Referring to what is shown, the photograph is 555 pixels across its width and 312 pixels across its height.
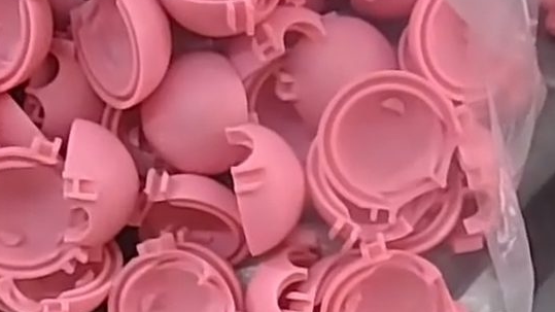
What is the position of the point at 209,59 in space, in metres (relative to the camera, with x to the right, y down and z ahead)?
(-0.016, -0.022, 0.178)

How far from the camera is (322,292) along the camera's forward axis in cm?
16.8

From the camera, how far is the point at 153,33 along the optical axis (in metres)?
0.163

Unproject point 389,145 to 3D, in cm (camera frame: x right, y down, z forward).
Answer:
(2.5, -0.2, 17.6)

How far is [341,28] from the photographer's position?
182 millimetres

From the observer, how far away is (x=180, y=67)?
6.95 inches

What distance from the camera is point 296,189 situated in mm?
169

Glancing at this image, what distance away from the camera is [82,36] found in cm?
17.9

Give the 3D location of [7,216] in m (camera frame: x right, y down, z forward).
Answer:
(-0.061, 0.014, 0.170)

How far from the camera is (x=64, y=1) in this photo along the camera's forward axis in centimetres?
17.8

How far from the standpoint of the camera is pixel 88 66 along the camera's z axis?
7.09 inches

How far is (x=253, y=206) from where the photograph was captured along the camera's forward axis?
16.1 cm
